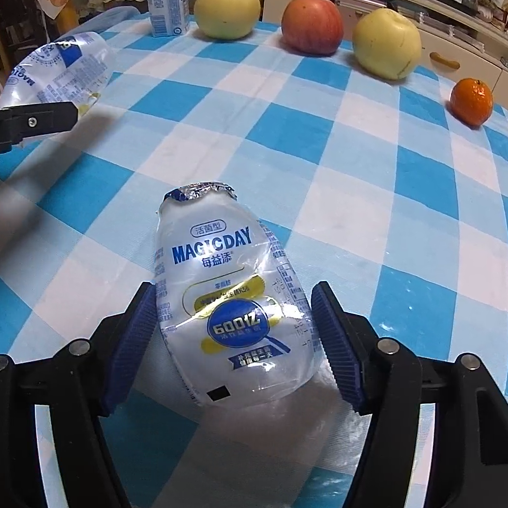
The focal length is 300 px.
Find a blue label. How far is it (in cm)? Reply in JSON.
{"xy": [237, 323], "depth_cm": 9.8}
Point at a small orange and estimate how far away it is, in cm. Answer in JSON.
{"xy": [471, 105], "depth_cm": 22.1}
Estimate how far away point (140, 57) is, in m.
0.303
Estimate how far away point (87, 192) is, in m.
0.184
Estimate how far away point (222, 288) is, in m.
0.105
